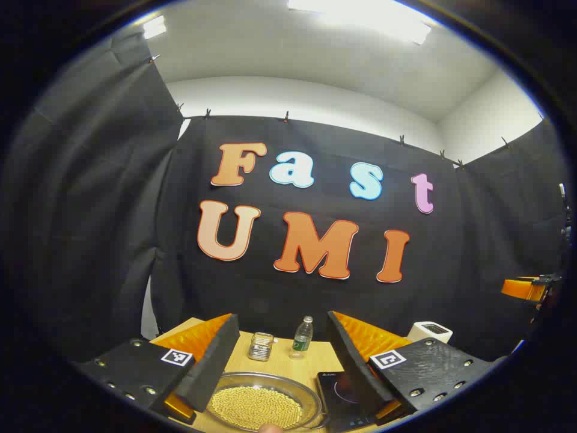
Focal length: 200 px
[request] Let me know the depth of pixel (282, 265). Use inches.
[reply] approximately 34.9 in
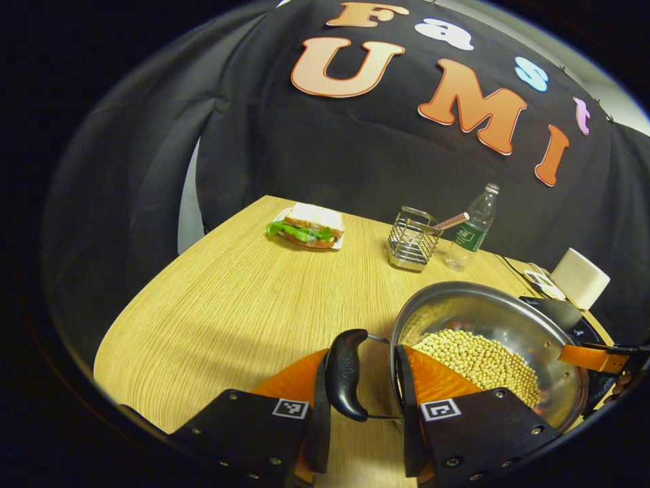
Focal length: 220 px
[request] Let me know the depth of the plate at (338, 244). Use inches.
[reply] approximately 15.3 in
